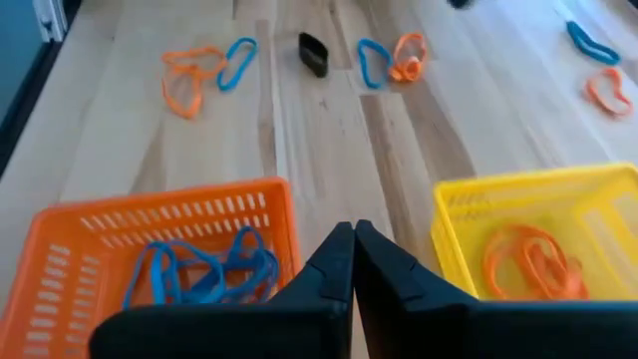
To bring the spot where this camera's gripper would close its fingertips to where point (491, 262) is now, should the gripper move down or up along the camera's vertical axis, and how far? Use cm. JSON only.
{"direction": "down", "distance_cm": 4.2}

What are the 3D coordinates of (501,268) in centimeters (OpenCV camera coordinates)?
(13.1, 6.6, 23.7)

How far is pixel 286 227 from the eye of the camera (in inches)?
7.72

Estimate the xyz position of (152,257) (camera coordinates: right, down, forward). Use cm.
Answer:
(-12.5, 5.7, 23.2)

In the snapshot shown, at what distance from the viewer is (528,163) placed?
0.294m

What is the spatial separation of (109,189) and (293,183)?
151 mm

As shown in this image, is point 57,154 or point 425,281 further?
point 57,154

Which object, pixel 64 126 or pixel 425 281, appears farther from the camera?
pixel 64 126

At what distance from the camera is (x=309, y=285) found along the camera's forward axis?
0.062m

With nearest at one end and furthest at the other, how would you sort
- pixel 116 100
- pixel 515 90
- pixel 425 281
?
pixel 425 281, pixel 116 100, pixel 515 90

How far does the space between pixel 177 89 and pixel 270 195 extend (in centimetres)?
18.5

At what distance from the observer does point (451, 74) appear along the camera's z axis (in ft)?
1.154

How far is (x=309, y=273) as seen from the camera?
0.067 meters

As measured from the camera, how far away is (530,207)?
0.814 ft

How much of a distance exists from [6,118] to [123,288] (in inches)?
8.56

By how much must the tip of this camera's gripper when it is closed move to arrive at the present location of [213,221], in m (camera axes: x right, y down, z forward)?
(-0.089, 0.012, 0.119)

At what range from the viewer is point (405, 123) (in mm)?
312

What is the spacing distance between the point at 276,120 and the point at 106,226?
164mm

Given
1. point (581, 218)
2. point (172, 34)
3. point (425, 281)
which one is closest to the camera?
point (425, 281)

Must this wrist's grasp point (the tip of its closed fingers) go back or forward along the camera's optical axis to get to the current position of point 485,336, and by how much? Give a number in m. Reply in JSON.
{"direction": "back", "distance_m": 0.074}

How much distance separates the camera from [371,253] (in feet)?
0.258

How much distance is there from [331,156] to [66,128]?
244mm

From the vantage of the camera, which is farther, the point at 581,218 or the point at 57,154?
the point at 57,154

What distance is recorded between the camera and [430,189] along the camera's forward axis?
10.82 inches

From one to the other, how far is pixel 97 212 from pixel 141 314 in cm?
20.6

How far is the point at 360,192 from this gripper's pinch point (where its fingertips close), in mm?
163

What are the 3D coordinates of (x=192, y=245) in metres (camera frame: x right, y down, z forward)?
(-0.097, 0.049, 0.238)
